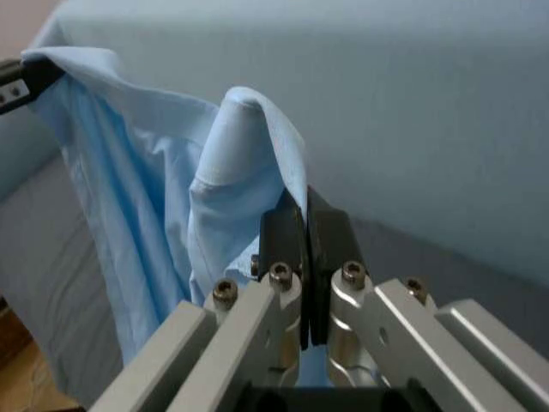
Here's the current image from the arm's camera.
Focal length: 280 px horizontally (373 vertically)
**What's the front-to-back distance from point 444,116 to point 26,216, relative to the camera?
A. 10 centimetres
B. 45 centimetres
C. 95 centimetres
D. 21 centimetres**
B.

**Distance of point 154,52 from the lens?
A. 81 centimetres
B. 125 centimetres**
A.

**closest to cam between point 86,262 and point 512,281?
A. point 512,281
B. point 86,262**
A.

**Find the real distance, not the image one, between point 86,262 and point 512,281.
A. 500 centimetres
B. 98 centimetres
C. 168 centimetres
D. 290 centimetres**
B.

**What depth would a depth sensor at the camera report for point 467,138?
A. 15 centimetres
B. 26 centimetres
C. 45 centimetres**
C.

